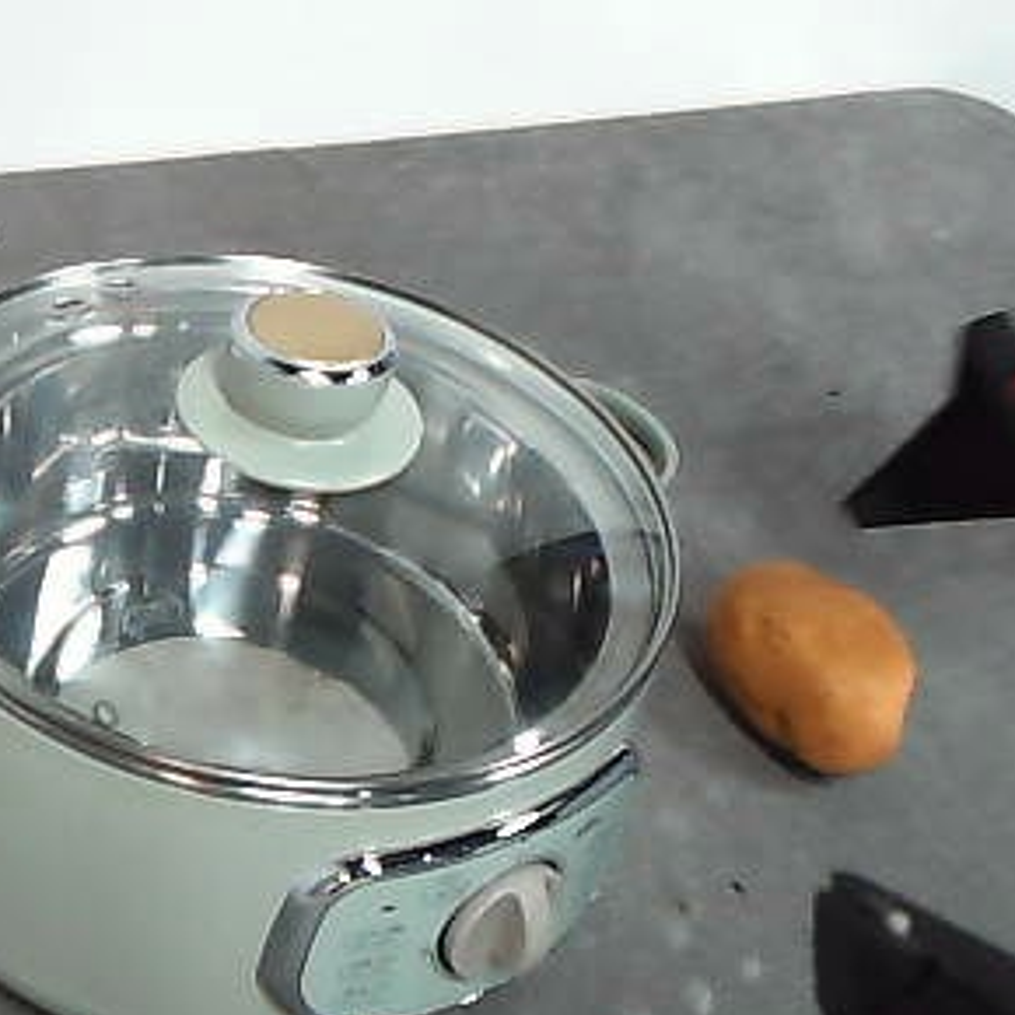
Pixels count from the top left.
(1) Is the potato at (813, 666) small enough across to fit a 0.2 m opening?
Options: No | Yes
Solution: Yes
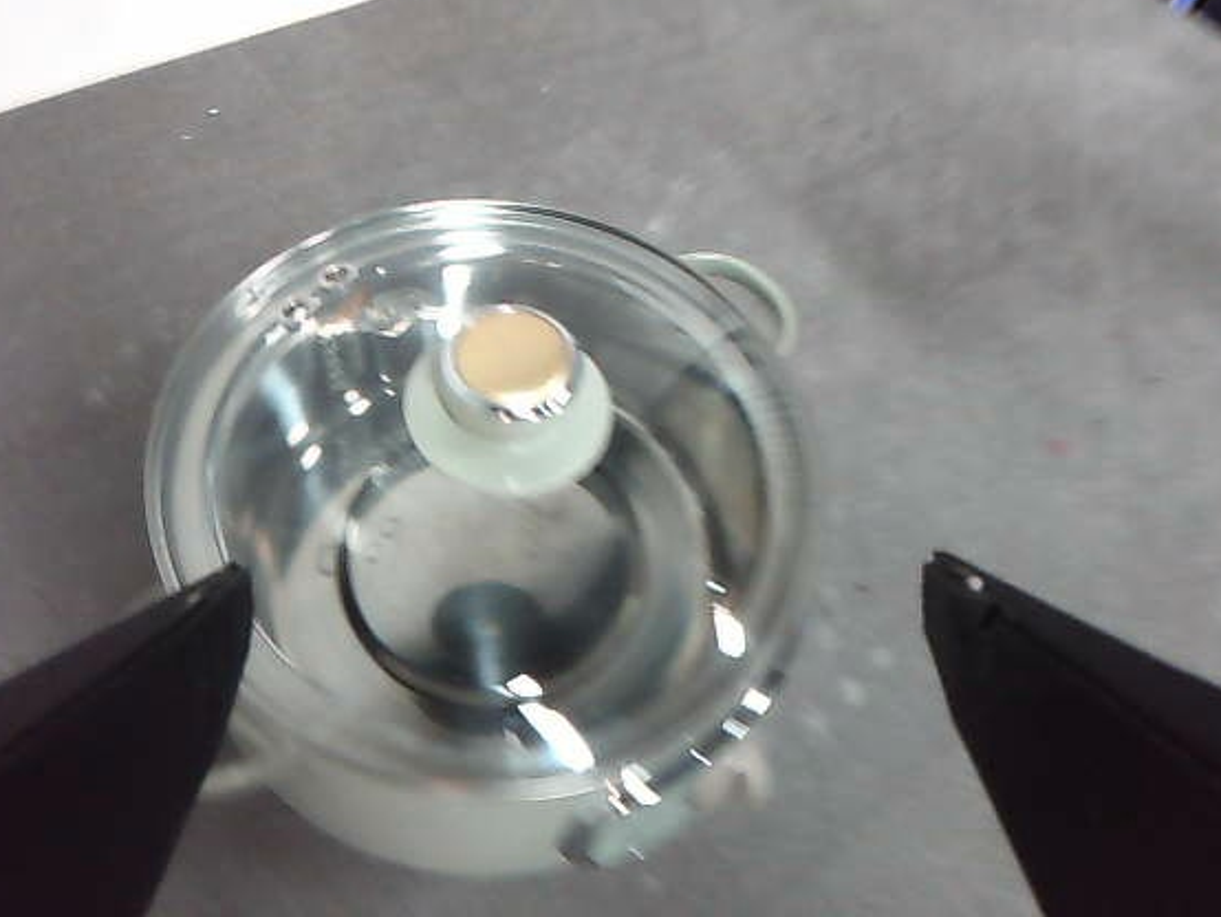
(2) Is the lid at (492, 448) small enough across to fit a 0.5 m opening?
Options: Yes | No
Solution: Yes
